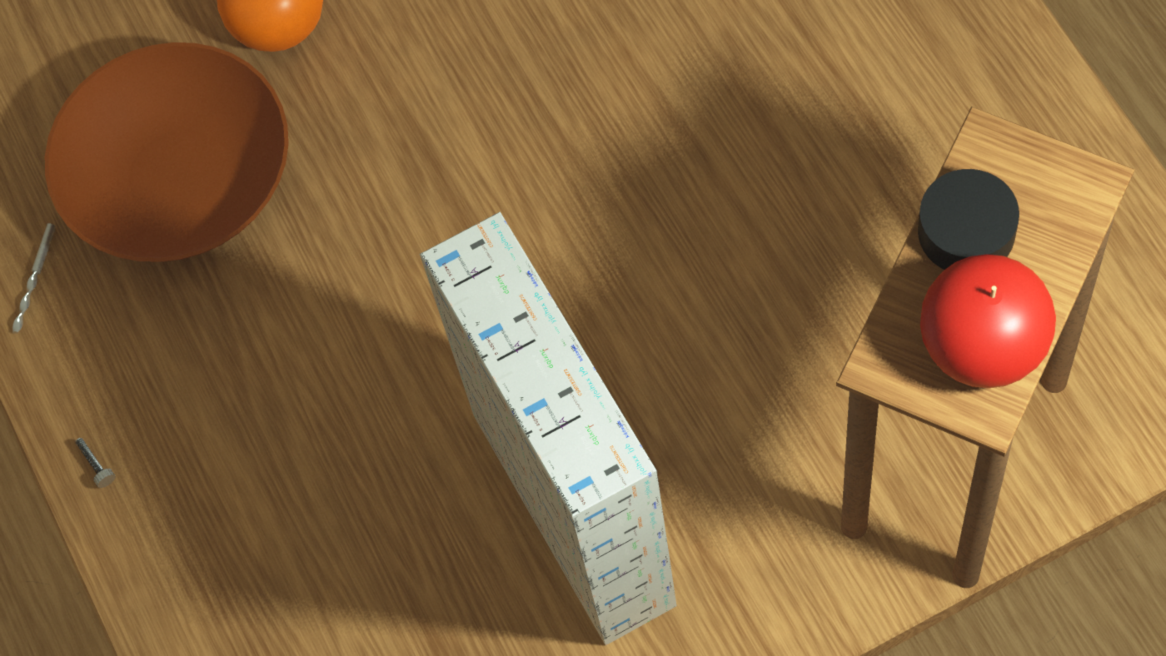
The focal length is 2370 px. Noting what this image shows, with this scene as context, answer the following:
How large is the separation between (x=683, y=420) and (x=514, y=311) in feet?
0.929

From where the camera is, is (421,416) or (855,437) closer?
(855,437)

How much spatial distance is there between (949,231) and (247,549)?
56.8 cm

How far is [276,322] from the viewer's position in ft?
5.576

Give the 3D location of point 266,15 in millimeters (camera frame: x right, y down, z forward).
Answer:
(-231, -229, 1732)

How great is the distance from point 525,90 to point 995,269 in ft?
1.857

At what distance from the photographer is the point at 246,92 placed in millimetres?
1748

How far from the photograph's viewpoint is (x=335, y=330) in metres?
1.693

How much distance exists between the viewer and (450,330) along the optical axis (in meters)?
1.477

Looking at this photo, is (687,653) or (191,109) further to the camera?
(191,109)

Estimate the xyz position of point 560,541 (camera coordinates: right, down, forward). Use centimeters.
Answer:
(-1.4, 13.5, 150.0)

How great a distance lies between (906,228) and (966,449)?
17.2cm

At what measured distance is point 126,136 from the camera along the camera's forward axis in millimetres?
1763

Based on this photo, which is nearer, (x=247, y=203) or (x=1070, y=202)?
(x=1070, y=202)

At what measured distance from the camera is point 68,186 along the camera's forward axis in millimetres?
1727

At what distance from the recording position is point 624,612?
1543 millimetres

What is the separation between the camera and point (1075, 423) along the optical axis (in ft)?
5.318
